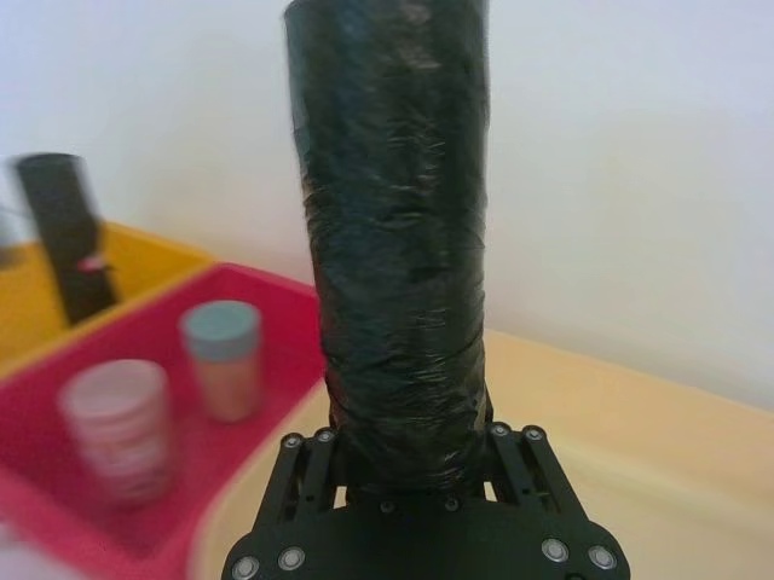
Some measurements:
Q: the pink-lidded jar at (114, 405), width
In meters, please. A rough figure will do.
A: 0.05 m wide.
